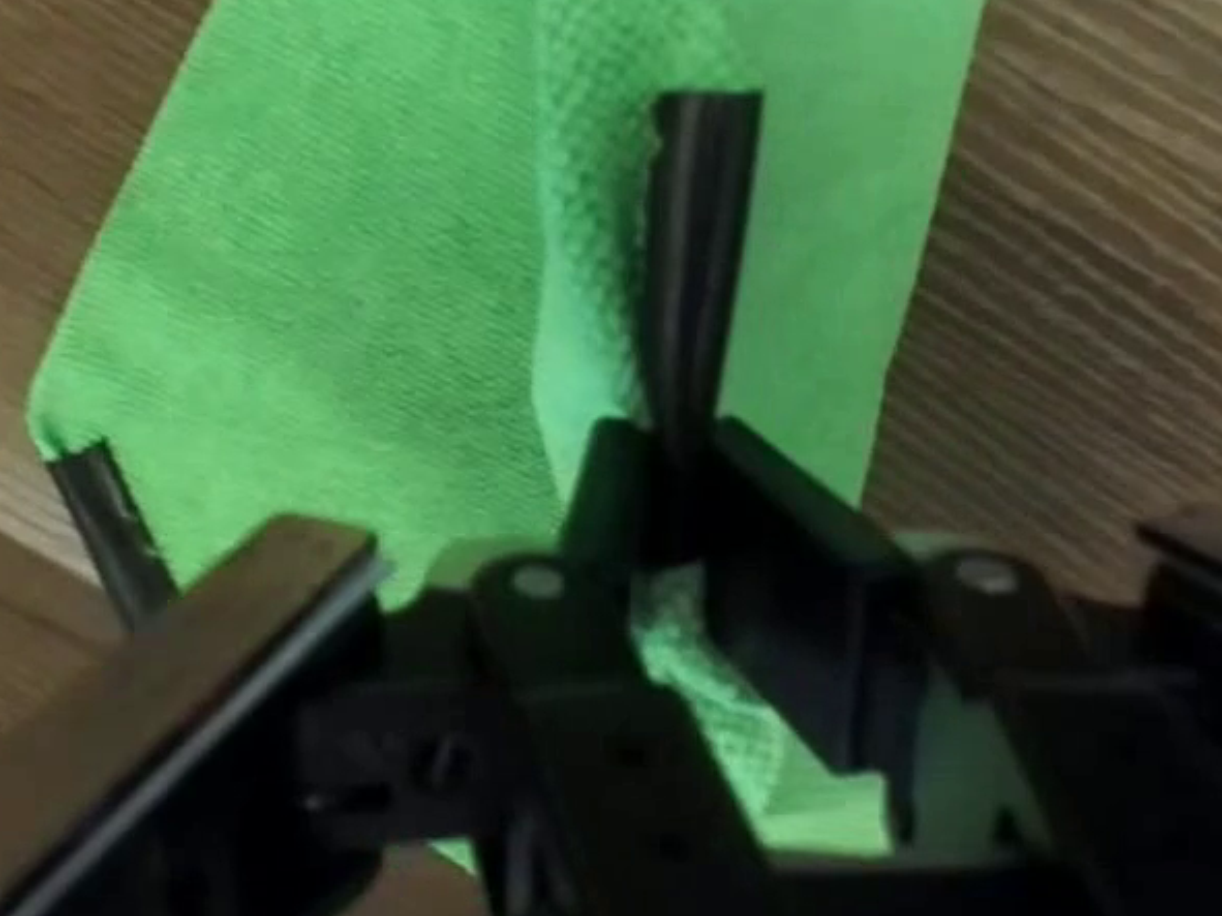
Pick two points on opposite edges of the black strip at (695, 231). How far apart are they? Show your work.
Real size ≈ 4.0 cm
Opposite edges: (674, 475), (708, 91)
Apparent size = √((708 − 674)² + (475 − 91)²) = 386 px
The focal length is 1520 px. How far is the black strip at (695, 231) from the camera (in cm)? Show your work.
Depth = focal length × real size / apparent size = 1520 × 4.0 / 386 = 15.8 cm
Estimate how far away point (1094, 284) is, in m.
0.28
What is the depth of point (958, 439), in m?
0.29
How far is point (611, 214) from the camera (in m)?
0.16
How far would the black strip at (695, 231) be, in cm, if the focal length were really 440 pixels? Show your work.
Depth = focal length × real size / apparent size = 440 × 4.0 / 386 = 4.6 cm
